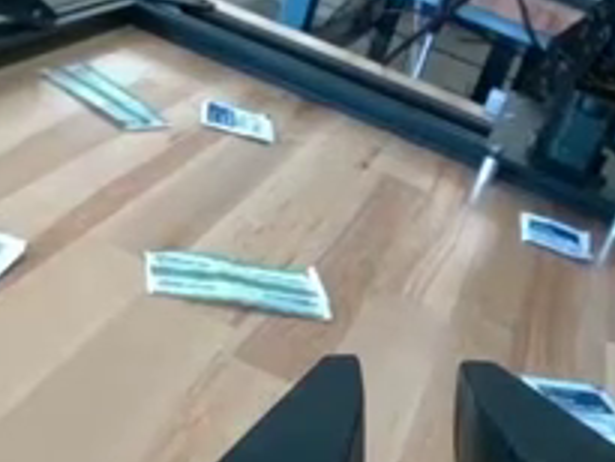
### How much further from the lens than the point at (535, 328) is the point at (547, 100) (centimetres)?
20.0 cm.

### How much more depth does the point at (595, 220) have than the point at (22, 163) (centimetres)?
21.7 cm.

### How far from the camera would you say the point at (442, 277) is (centimetres)?
56.6 cm.

### Looking at this photo, what's the depth of the point at (43, 181) (centimetres)?
50.9 cm.

### I want to know how far the point at (145, 241) is from the camera. In centimetres, please.
48.7 cm.

